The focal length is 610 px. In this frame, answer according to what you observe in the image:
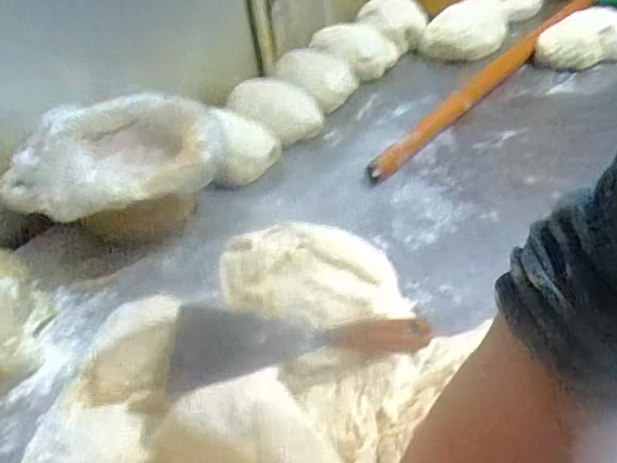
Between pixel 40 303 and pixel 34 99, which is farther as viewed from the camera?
pixel 34 99

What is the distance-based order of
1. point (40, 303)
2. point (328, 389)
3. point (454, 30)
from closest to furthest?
1. point (328, 389)
2. point (40, 303)
3. point (454, 30)

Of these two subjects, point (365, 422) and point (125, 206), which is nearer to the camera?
point (365, 422)

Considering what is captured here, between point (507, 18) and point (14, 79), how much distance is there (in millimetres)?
877

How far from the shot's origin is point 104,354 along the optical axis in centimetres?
52.5

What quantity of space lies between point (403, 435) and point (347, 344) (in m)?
0.09

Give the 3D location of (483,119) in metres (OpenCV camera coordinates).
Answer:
(0.253, -0.162, 0.886)

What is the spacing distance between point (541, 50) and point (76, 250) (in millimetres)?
758

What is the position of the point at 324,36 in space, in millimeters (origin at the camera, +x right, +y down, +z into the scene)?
(25, -310, 972)

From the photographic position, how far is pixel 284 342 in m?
0.51

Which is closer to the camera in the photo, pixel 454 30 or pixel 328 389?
pixel 328 389

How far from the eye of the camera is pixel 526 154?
0.83m

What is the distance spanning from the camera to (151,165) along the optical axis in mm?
762

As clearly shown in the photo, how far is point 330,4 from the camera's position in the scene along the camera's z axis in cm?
106.1

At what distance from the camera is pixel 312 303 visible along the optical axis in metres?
0.57

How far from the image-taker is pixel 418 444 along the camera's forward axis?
30.6cm

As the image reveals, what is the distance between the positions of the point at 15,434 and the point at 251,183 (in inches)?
16.01

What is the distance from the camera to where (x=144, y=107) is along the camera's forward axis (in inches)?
28.95

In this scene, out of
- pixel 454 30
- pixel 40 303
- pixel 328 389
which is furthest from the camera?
pixel 454 30

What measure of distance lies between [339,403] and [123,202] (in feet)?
1.06

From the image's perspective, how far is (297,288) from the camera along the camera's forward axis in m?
0.58

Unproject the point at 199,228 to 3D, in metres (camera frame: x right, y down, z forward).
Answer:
(-0.132, -0.004, 0.739)

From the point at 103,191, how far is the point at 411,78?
1.852ft
